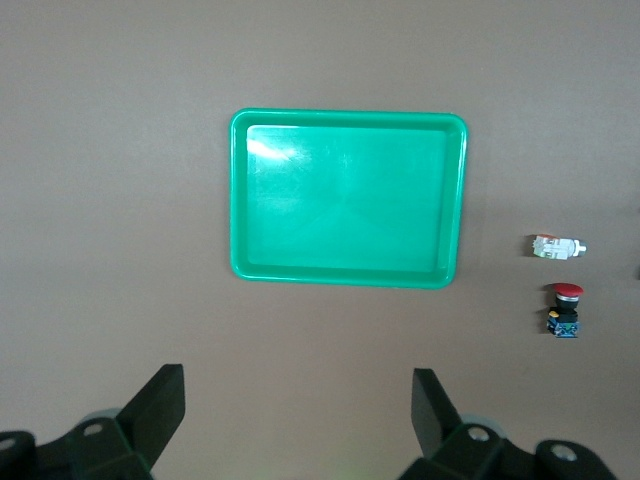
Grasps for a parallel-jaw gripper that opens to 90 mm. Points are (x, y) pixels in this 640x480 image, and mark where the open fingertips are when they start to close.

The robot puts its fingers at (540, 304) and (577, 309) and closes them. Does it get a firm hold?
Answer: Yes

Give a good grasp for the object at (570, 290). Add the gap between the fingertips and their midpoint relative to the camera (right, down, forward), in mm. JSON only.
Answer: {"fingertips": [[548, 334], [564, 279]], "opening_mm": 90, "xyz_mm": [361, 98, 595]}

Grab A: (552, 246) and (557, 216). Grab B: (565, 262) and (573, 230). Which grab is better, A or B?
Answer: B

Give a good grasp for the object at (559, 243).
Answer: [[552, 261], [557, 230]]

